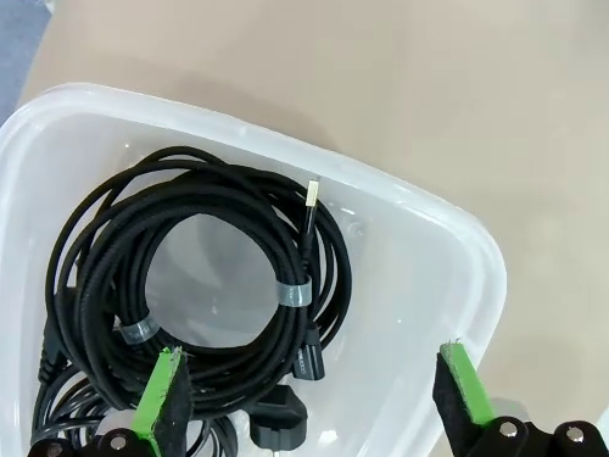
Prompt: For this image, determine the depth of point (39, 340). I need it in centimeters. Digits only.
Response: 20.7

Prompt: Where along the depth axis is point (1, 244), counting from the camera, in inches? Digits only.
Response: 5.6

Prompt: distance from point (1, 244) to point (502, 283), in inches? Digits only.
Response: 7.8

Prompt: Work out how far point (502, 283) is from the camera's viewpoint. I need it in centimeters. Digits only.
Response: 16.4

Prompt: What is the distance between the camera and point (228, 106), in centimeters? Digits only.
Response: 24.4

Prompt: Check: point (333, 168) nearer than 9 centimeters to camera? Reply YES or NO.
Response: NO.

